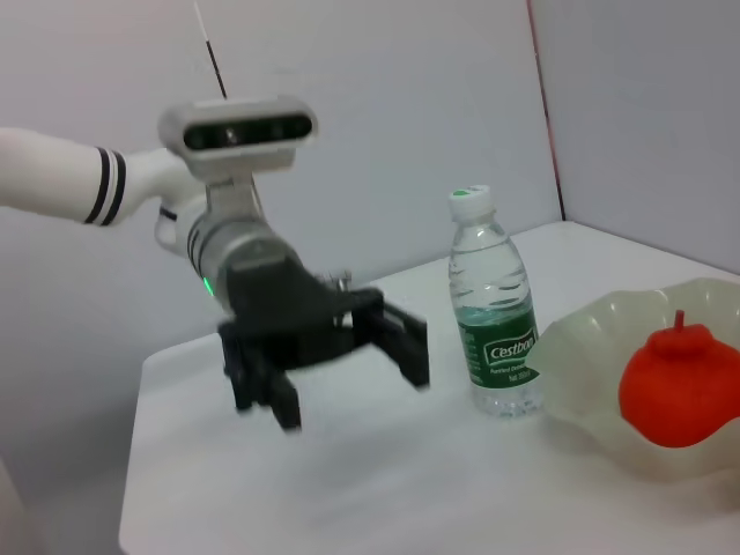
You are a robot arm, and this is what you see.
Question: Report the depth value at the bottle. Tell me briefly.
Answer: 51.5cm.

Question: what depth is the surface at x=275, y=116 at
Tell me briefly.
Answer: It's 44.0cm away.

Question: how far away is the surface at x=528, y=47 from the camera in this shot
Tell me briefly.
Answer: Roughly 93.3cm.

